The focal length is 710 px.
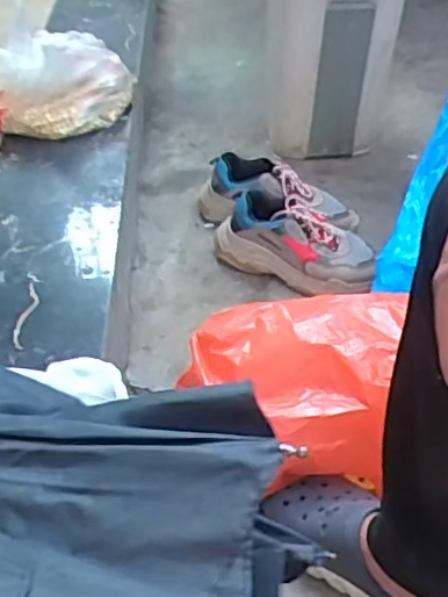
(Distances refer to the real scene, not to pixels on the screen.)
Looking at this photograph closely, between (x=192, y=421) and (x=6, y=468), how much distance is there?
0.051 m

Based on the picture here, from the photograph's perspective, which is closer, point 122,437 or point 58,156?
point 122,437

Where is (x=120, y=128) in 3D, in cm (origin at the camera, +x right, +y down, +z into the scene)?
(-18.9, -31.1, 132.2)

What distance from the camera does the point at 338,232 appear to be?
1.167 m

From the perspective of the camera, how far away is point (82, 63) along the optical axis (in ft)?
4.593

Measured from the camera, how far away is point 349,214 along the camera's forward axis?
4.076 feet

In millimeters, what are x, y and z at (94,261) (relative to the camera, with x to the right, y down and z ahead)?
(-174, -49, 972)

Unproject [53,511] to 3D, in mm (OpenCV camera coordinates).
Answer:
(-43, 54, 183)

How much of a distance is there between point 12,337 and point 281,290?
46.6 cm

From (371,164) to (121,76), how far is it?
0.543 m

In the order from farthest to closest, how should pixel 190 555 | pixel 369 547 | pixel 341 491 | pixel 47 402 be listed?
1. pixel 341 491
2. pixel 369 547
3. pixel 47 402
4. pixel 190 555

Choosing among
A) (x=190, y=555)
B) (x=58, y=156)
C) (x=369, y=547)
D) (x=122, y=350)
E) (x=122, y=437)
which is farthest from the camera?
(x=58, y=156)

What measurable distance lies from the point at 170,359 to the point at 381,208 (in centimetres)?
50.4

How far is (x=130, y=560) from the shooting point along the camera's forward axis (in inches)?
6.98

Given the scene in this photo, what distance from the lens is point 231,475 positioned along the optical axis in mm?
182

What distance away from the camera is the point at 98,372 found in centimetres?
63.7

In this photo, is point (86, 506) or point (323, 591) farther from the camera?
point (323, 591)

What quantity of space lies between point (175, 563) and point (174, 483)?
1.9cm

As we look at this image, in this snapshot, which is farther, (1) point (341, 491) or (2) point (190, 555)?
(1) point (341, 491)

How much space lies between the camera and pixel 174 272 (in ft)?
4.094

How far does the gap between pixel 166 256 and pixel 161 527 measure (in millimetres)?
1115

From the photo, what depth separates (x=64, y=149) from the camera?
1290 millimetres

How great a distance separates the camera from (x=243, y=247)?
1197 mm
